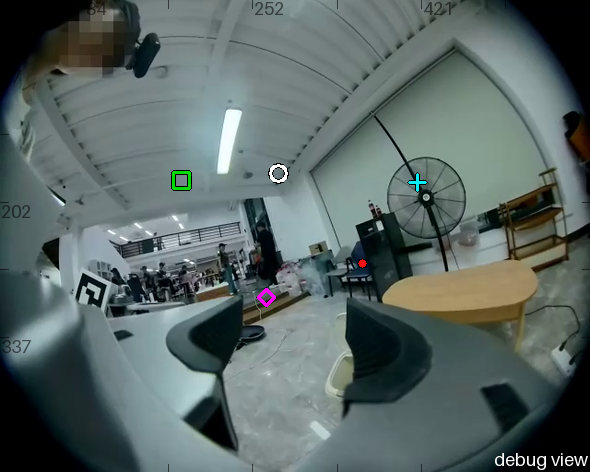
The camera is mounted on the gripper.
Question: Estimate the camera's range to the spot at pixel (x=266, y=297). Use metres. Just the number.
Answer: 2.80

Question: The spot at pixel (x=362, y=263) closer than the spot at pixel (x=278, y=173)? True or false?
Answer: True.

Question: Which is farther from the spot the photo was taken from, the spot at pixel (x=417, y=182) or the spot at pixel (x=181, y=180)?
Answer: spot at pixel (x=181, y=180)

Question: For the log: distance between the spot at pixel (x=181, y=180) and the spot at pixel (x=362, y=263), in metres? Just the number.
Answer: 3.52

